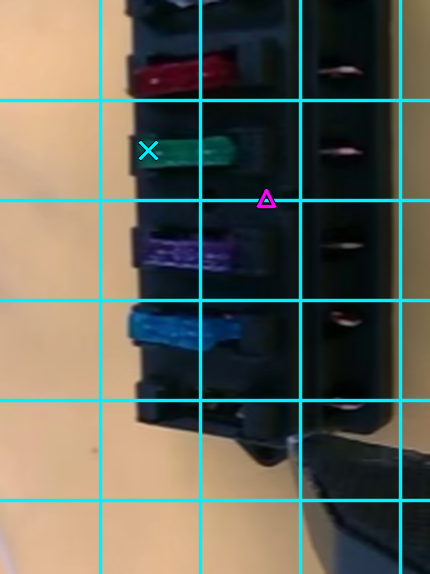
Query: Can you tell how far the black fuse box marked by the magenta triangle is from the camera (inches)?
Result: approximately 5.1 inches
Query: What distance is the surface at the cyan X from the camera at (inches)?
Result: approximately 5.2 inches
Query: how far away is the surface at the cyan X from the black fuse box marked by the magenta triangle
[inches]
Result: approximately 0.9 inches
